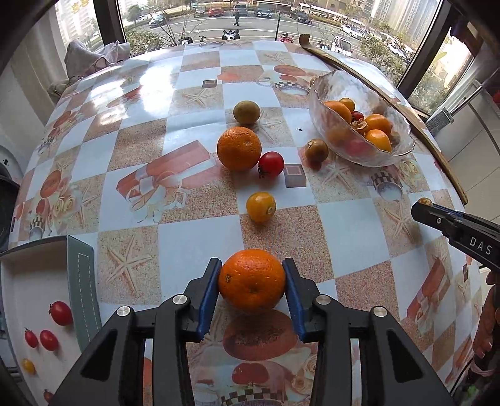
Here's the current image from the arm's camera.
[request] If the camera fired its flash, would the orange at x=252, y=276 catch more of that light than the red tomato at x=271, y=164?
A: no
B: yes
[reply] B
[request] If you set aside whichever of the red tomato at x=271, y=164 and the orange at x=252, y=276 is farther from the camera, is the red tomato at x=271, y=164 what remains?
A: yes
B: no
[reply] B
